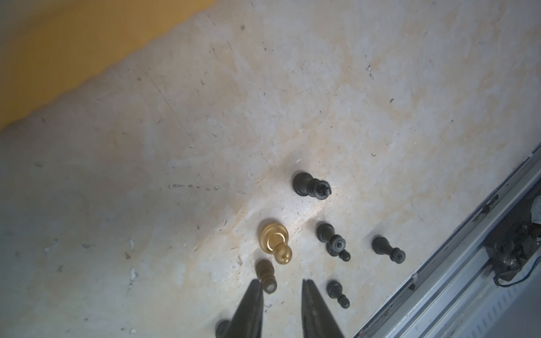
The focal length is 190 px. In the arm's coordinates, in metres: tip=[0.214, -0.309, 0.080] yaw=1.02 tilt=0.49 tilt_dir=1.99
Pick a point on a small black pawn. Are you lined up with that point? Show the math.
Small black pawn: pixel (333, 286)
Spot straight below the gripper: (253, 235)
Gap right in the picture: about 0.075 m
Gap up in the picture: about -0.053 m
Picture right, in the arm's axes = (cos(yaw), sin(yaw)) = (cos(1.02), sin(1.02)) = (0.523, 0.852)
Picture up, in the arm's axes = (-sin(yaw), cos(yaw)) = (-0.852, 0.523)
Move = gap right * picture right + gap up * picture up = 0.075 * (0.523, 0.852) + (-0.053) * (-0.852, 0.523) = (0.084, 0.036) m
New position = tip + move = (0.214, -0.309) + (0.084, 0.036) = (0.298, -0.273) m
Length of the move = sqrt(0.084^2 + 0.036^2) = 0.091 m
Lined up (within 0.02 m)? 0.091 >= 0.02, so no
